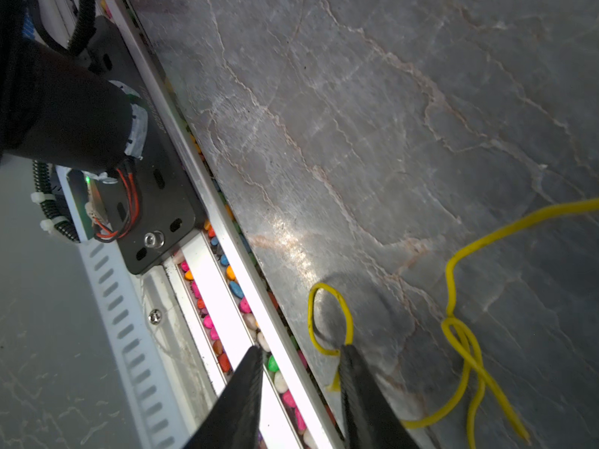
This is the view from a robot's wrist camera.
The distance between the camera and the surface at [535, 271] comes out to four inches.
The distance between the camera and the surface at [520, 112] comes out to five inches.
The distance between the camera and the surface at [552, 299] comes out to four inches.
